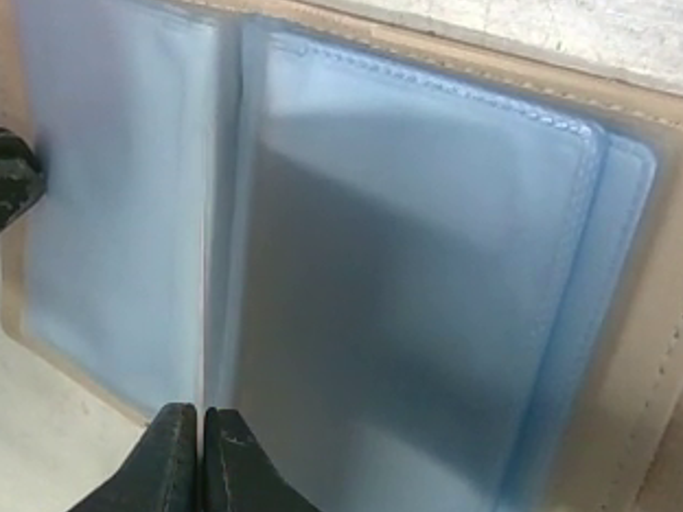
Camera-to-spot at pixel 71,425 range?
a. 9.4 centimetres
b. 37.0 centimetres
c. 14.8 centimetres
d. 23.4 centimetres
d.
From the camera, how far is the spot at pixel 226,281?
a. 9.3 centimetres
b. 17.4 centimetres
b.
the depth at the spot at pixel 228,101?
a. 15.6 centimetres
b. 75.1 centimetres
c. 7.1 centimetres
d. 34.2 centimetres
a.
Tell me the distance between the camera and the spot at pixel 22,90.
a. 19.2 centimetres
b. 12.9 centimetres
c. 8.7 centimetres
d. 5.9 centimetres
a.
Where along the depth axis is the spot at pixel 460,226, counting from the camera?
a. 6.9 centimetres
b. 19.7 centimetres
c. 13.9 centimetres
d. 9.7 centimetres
c.
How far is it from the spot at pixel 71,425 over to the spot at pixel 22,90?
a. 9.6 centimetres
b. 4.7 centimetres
a.
